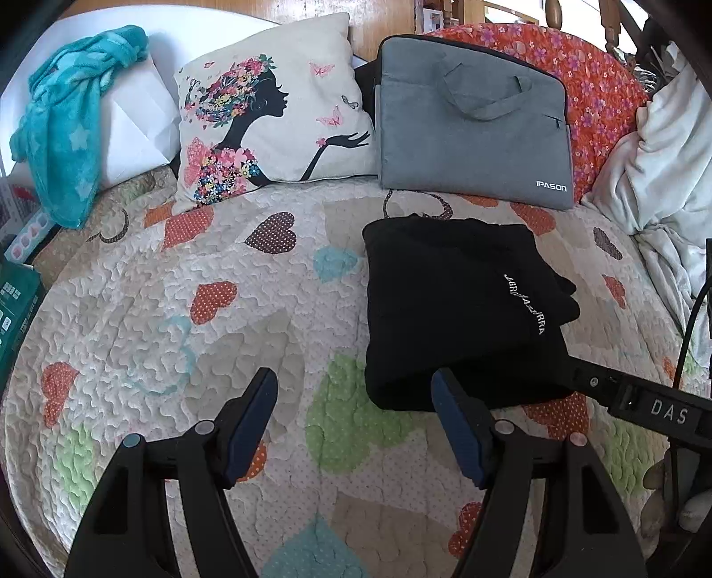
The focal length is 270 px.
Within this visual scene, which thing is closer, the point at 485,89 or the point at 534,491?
the point at 534,491

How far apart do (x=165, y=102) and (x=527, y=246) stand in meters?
0.732

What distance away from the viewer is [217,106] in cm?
32.7

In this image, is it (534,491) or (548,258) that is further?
(548,258)

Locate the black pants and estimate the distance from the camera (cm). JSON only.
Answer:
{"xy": [458, 306], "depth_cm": 18.4}

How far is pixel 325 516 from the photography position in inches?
5.52

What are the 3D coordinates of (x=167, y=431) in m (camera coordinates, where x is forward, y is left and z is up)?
(0.175, 0.161, -0.114)

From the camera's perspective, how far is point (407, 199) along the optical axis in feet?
1.270

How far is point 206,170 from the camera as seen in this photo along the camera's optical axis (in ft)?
1.189

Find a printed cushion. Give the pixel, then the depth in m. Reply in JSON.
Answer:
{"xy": [271, 111], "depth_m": 0.332}

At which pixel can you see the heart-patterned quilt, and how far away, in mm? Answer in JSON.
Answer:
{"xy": [177, 312], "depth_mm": 266}

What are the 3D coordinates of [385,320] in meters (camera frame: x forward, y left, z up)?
(0.193, -0.022, -0.015)

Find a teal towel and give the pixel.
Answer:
[70,125]

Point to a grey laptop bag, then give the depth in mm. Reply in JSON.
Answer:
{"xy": [471, 119], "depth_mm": 344}

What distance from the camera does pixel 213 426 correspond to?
0.236 feet

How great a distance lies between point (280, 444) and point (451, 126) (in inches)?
18.50

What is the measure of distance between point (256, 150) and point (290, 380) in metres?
0.342

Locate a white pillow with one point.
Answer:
(138,119)

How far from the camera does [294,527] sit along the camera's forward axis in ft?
0.436

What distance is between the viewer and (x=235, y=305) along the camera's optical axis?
10.80 inches

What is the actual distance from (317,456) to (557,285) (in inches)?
9.75

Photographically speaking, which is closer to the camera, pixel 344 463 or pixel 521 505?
pixel 521 505

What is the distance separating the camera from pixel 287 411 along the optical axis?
0.197 m
